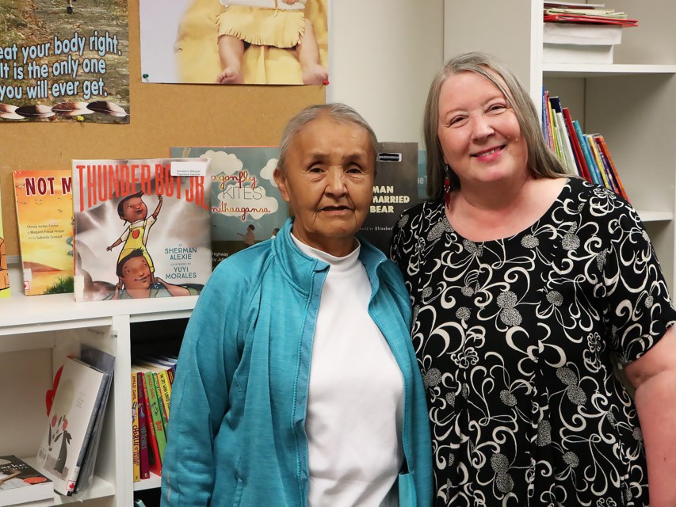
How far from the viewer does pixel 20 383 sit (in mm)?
1867

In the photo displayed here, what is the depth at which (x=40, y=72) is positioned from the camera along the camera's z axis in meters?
1.81

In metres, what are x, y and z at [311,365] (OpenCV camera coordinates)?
(-0.05, 0.21, 1.44)

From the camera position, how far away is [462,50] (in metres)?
2.14

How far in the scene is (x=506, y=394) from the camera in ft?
4.75

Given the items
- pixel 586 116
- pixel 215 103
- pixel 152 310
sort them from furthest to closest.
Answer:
pixel 586 116, pixel 215 103, pixel 152 310

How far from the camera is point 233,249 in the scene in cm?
197

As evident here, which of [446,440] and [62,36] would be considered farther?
[62,36]

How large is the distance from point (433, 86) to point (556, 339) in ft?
1.90

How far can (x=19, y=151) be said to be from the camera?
180 centimetres

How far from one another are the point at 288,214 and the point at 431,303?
0.60 m

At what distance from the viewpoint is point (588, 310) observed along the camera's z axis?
1.47 meters

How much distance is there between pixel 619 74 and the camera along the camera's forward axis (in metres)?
2.23

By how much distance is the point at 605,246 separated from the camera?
1.46 meters

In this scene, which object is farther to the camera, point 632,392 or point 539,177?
point 632,392

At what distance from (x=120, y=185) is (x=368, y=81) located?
815 millimetres

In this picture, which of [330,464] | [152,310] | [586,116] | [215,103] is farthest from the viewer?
[586,116]

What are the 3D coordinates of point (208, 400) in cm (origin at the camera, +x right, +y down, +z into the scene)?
(-24, 28, 143)

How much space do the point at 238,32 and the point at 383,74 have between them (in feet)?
1.49

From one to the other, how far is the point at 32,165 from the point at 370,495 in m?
1.09

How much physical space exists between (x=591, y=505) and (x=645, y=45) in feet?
4.43

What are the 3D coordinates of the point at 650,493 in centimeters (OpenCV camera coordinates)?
(60, 46, 147)

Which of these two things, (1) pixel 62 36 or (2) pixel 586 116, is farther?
(2) pixel 586 116
